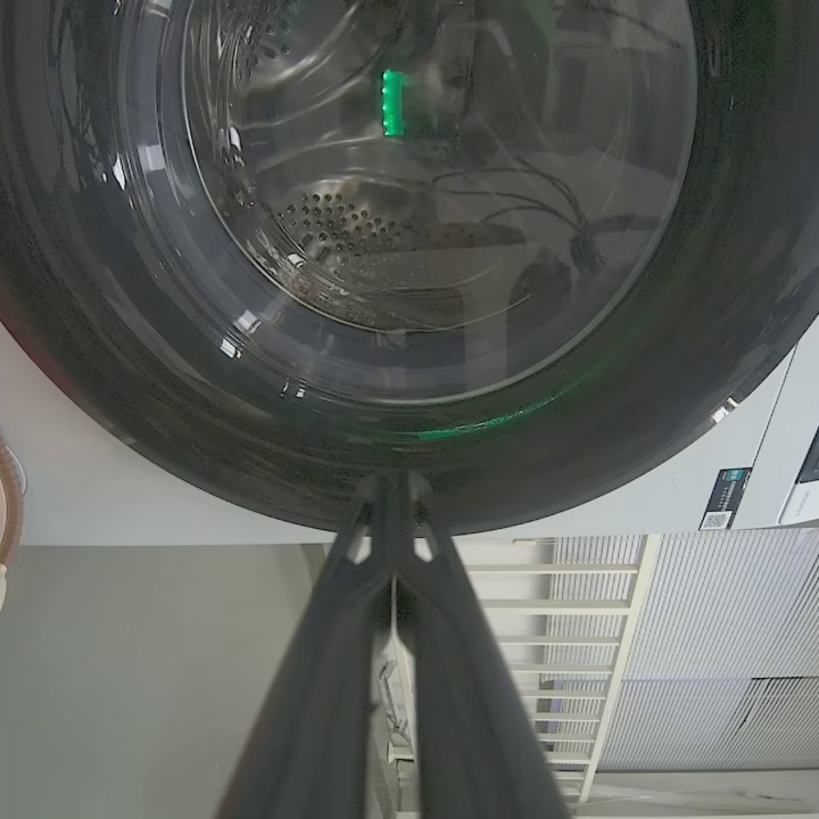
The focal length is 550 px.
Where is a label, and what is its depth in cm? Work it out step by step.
Position in the image: (733, 479)
Opposite edges: (714, 529), (736, 467)
Apparent size = sqrt((736 - 714)**2 + (529 - 467)**2) = 66 px
Actual size ~ 5.7 cm
Distance from the camera = focal length * actual size / apparent size = 550 * 5.7 / 66 = 47.5 cm
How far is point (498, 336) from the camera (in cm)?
38.9
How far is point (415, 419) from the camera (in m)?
0.40
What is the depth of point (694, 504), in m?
0.47
